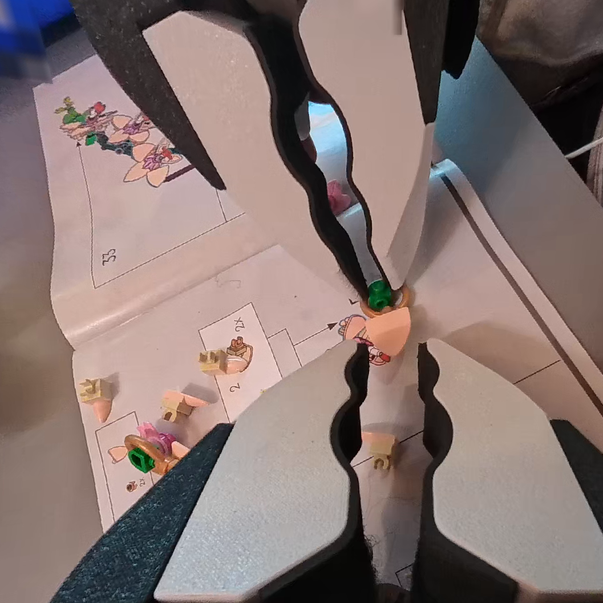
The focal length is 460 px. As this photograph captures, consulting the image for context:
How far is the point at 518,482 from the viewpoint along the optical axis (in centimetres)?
7.0

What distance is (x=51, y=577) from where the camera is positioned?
0.168 metres

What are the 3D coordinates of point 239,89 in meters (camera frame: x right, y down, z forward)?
(-0.013, -0.053, 0.137)

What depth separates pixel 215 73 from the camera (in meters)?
0.137

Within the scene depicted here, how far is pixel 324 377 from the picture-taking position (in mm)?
108

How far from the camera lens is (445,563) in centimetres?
6.1

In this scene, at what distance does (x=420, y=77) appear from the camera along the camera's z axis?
0.412 feet

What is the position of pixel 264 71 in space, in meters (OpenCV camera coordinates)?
(-0.006, -0.057, 0.134)

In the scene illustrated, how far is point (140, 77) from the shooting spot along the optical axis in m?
0.143

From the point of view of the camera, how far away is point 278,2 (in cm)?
15.0

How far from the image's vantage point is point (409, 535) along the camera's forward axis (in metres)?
0.127

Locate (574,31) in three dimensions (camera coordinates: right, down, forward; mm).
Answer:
(140, -133, 233)
